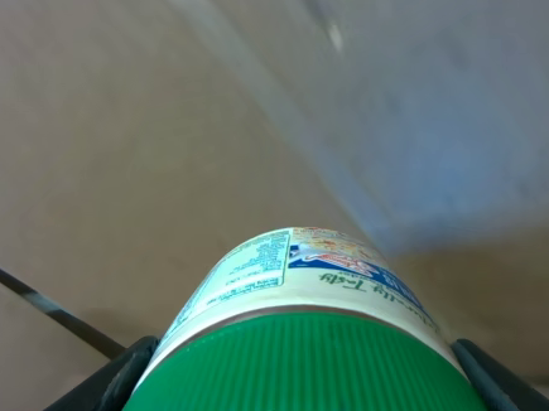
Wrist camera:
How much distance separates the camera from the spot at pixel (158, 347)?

0.086 m or so.

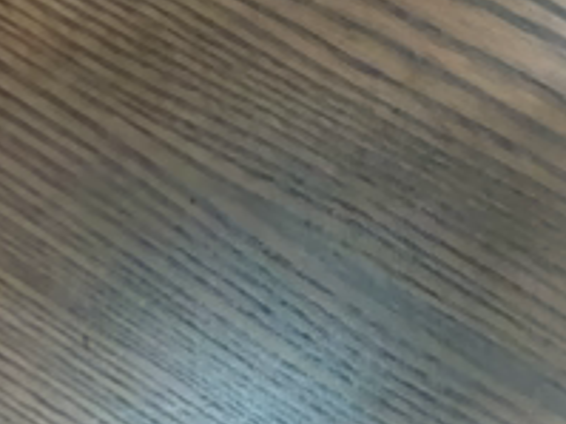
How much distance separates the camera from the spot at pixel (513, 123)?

0.182 m or so.

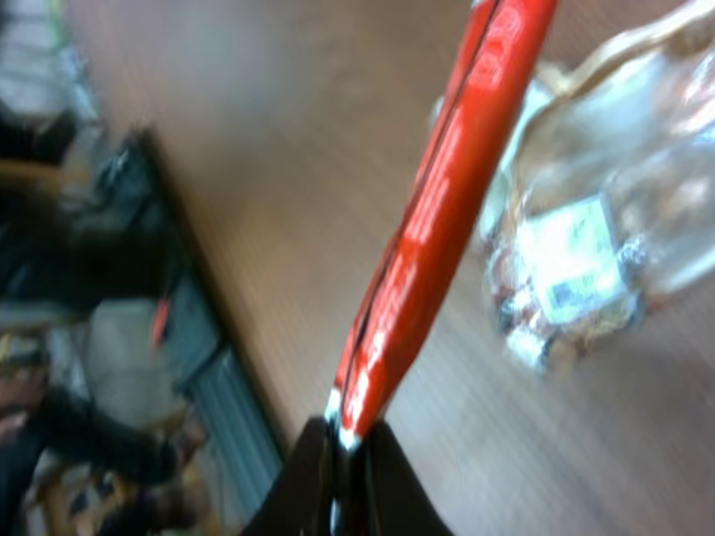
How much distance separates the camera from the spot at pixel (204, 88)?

0.425 m or so.

